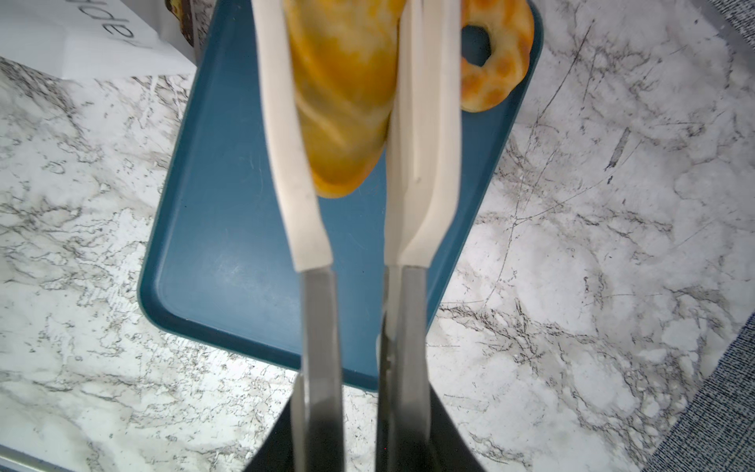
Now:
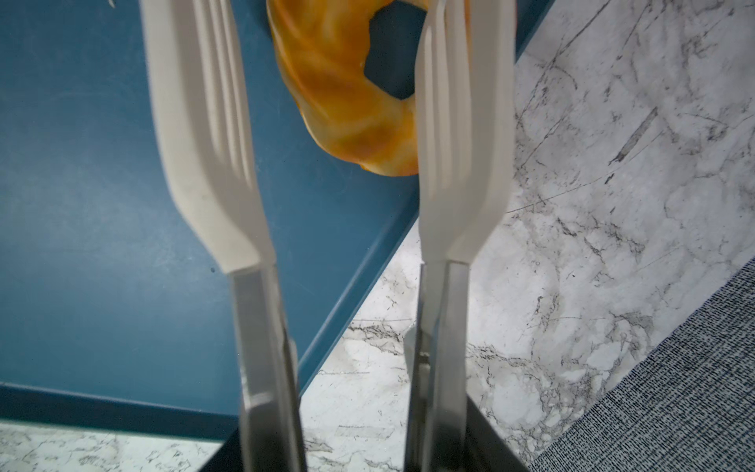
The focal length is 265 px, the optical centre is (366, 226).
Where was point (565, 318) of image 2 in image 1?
[618, 295]
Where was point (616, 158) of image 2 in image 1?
[609, 165]
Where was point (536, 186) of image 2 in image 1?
[551, 195]
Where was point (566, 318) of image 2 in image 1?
[619, 295]
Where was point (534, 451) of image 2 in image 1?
[644, 448]
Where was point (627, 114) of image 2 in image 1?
[605, 137]
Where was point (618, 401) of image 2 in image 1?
[733, 395]
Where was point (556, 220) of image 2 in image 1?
[576, 215]
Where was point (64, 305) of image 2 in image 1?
[296, 297]
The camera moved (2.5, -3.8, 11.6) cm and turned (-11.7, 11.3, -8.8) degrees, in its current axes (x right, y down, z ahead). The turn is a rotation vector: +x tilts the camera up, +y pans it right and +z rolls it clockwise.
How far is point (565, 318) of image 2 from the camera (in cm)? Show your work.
In image 1: (618, 295)
Lens distortion: small
With the camera's turn undone = (618, 295) rotated by (11.7, -11.3, 8.8) degrees = (519, 261)
Parallax in y = 261 - 318 = -57 px
Pixels from centre = 261 - 226 = 35 px
Depth = (focal length · move down - pixels from centre · move ahead) / parallax = (265 · (-3.8) - 35 · 11.6) / (-57) = (-1007 - 406) / (-57) = -1413 / (-57) = 24.8 cm
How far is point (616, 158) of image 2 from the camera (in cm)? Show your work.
In image 1: (609, 165)
Lens distortion: small
With the camera's turn undone = (609, 165) rotated by (11.7, -11.3, 8.8) degrees = (545, 150)
Parallax in x = 545 - 616 = -71 px
Pixels from centre = 545 - 366 = 179 px
Depth = (focal length · move right - pixels from centre · move ahead) / parallax = (265 · 2.5 - 179 · 11.6) / (-71) = (662.5 - 2076.4) / (-71) = -1413.9 / (-71) = 19.9 cm
